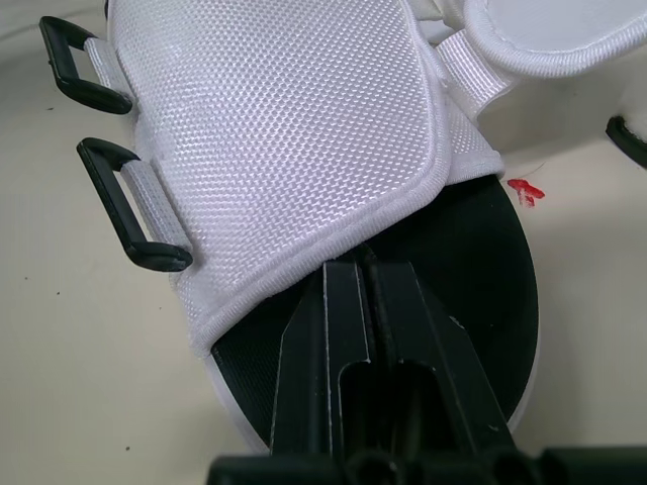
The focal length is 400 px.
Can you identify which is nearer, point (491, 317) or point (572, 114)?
point (491, 317)

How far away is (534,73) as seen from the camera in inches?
4.16

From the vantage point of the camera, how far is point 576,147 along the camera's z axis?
151 millimetres

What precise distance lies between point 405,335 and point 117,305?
0.098 metres

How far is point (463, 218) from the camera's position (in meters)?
0.107

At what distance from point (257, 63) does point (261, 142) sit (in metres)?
0.022

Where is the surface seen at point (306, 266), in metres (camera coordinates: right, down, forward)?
(-0.004, 0.005, 0.087)

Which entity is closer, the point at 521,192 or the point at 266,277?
the point at 266,277

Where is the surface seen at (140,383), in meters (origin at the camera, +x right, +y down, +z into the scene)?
(-0.051, 0.038, 0.108)

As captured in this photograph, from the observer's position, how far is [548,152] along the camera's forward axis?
150 mm

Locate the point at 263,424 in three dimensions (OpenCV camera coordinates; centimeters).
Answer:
(-1.3, 4.0, 8.6)

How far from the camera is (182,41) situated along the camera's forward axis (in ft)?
0.341

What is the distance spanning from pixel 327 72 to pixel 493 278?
0.067 meters

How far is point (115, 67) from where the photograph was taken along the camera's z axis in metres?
0.112

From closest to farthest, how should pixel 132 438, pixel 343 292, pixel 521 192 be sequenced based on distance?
pixel 343 292, pixel 132 438, pixel 521 192

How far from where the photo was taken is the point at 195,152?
0.327ft

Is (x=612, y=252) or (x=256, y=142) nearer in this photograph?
(x=256, y=142)

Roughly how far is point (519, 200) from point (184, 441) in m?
0.127

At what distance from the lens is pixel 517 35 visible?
10.7 centimetres

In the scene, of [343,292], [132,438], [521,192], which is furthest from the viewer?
[521,192]

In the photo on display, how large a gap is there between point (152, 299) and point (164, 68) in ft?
0.223

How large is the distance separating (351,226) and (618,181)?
115 mm

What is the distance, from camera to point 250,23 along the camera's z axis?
4.01 inches
